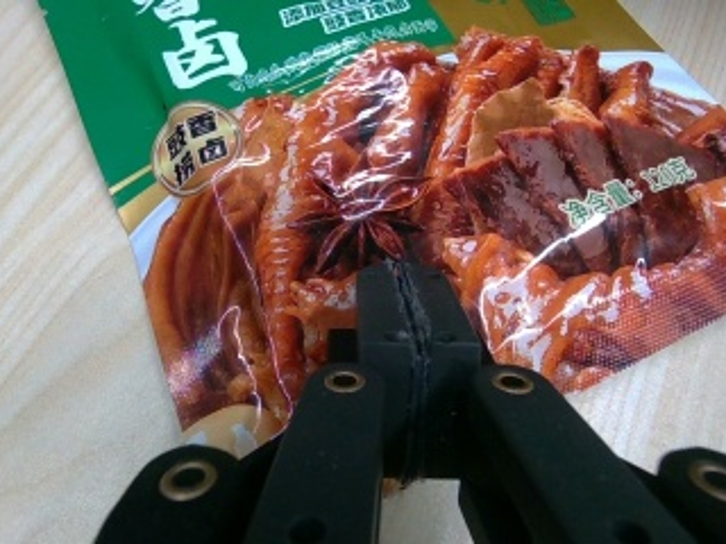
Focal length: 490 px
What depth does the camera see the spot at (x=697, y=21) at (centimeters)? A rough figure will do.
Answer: Estimated at 16 centimeters.
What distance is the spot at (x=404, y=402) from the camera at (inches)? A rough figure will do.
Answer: Roughly 3 inches.
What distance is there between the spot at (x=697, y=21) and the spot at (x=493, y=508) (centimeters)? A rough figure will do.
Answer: About 17 centimeters, straight-line.
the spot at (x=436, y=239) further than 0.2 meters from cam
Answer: No
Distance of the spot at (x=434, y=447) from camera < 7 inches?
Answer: Yes
